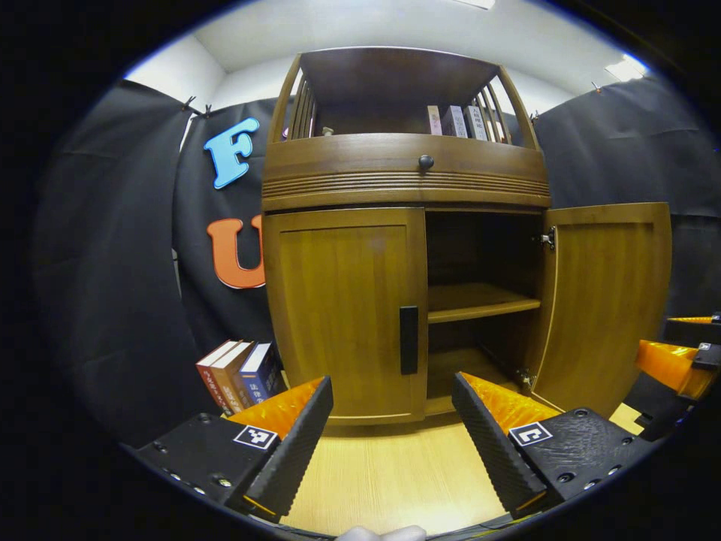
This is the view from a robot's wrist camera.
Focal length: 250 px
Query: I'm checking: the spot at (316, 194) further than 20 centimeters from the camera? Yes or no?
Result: Yes.
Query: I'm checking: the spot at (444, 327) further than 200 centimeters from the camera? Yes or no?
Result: No.
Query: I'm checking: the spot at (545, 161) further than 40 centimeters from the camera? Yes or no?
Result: Yes.
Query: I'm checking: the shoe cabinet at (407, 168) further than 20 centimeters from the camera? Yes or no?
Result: Yes.
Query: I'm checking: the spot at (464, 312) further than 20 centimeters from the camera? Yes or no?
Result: Yes.
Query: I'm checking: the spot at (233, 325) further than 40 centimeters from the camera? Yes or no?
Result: Yes.
